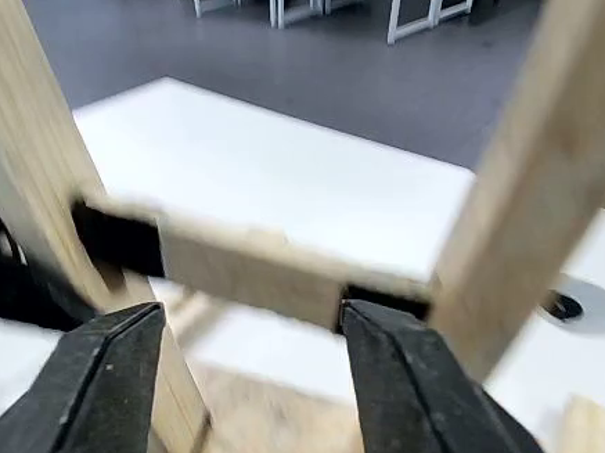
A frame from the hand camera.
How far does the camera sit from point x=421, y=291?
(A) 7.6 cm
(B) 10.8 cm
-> (B) 10.8 cm
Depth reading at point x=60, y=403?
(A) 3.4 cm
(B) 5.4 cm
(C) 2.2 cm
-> (B) 5.4 cm
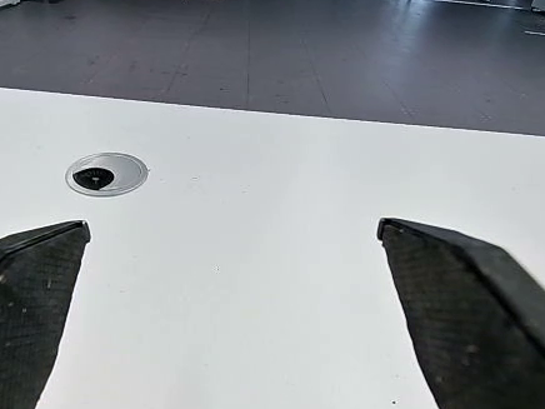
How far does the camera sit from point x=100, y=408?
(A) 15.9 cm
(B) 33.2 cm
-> (A) 15.9 cm
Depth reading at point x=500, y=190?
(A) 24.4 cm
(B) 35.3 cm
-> (B) 35.3 cm
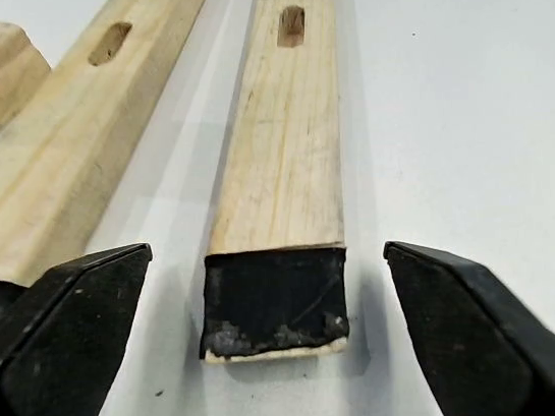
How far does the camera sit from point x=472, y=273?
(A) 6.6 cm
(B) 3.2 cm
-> (A) 6.6 cm
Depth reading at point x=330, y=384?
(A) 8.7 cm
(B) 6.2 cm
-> (A) 8.7 cm
